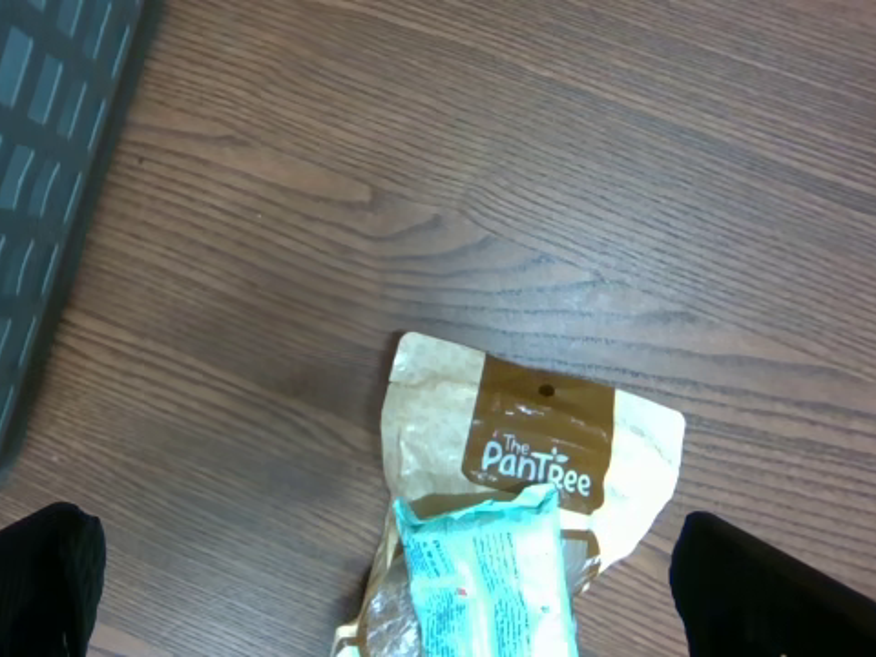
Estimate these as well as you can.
tool tip to the teal packet at <484, 563>, distance please
191 mm
How far is the crinkled cream bag at <497, 427> in front of your fingers, counting only the gripper's forward direction?
163 mm
Need the left-right offset of the crinkled cream bag at <497, 427> wrt the fingertips.
56 mm right
